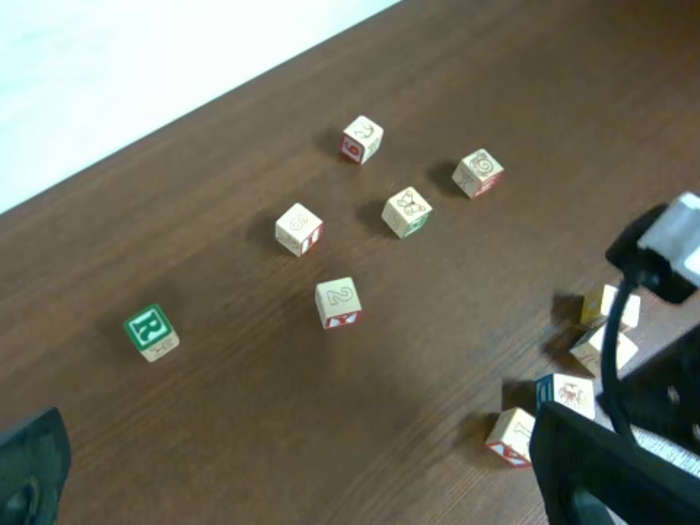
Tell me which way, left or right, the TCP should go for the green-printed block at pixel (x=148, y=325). left
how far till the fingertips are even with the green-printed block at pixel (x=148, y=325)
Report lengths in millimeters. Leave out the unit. 241
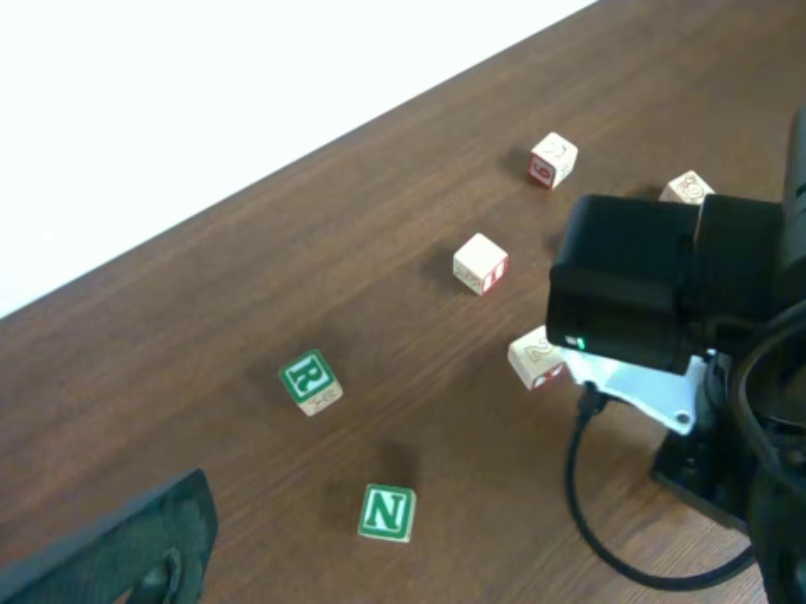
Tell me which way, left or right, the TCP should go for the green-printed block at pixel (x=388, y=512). left
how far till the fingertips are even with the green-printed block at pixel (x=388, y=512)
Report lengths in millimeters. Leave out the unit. 173
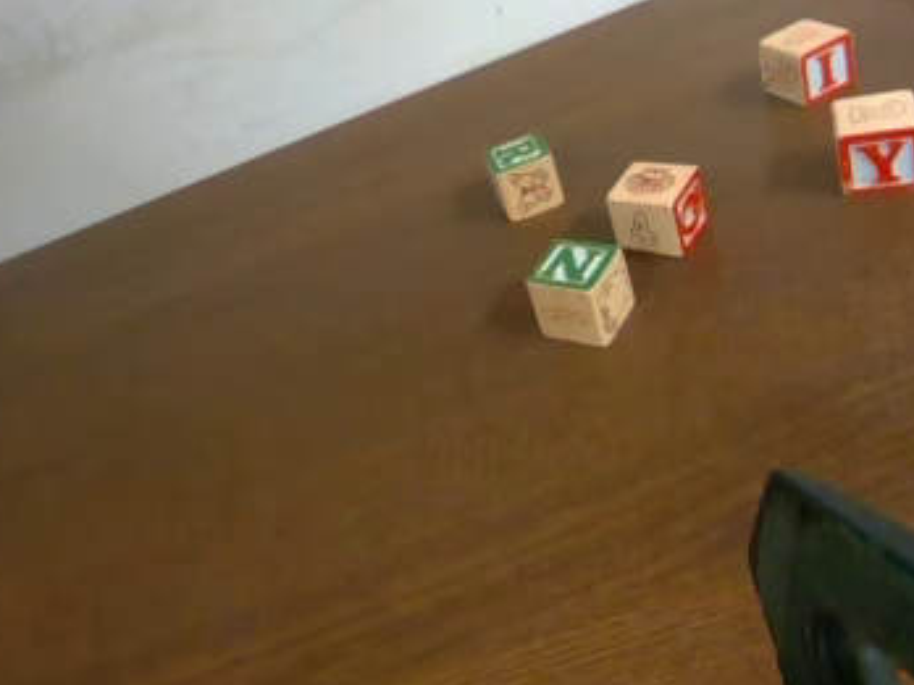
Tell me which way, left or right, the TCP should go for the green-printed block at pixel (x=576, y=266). right
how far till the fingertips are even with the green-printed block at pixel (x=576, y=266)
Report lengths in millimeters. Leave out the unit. 229
